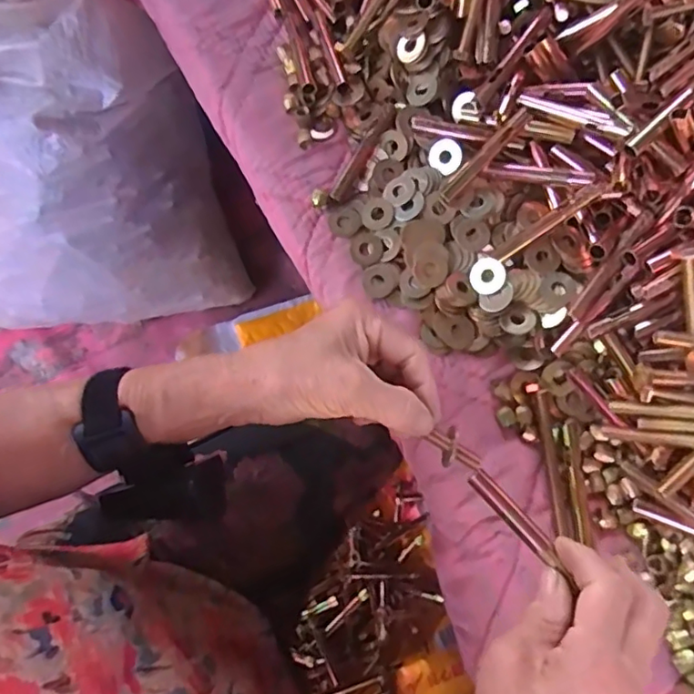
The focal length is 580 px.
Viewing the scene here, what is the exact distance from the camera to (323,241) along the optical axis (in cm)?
43.4

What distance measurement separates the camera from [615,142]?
392mm

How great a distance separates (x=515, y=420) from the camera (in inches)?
15.80

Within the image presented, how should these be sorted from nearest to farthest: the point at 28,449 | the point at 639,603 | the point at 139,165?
1. the point at 639,603
2. the point at 28,449
3. the point at 139,165

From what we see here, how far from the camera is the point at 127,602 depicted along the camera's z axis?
1.107 ft

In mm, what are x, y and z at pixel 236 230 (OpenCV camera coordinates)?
(-170, -178, 886)

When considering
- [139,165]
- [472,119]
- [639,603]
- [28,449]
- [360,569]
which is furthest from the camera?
[360,569]

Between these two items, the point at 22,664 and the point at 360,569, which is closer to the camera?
the point at 22,664

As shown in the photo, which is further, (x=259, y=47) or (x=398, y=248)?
(x=259, y=47)

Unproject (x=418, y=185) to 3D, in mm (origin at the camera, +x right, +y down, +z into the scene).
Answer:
(53, -120, 429)

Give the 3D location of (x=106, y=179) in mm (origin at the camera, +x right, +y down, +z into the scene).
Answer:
(-287, -199, 687)

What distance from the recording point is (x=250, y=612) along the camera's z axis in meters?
0.449

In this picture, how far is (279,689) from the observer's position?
0.426 meters

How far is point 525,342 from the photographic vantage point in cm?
41.5

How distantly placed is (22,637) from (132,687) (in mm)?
80

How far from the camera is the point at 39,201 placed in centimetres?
68.1

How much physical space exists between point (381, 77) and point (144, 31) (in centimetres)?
34.2

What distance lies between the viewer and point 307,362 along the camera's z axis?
0.312 metres

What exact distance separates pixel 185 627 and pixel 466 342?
27.0cm

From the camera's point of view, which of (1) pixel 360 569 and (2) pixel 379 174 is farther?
(1) pixel 360 569

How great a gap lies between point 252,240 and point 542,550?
69.7 centimetres

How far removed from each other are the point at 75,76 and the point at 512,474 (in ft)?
1.955

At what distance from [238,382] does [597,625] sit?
0.212m
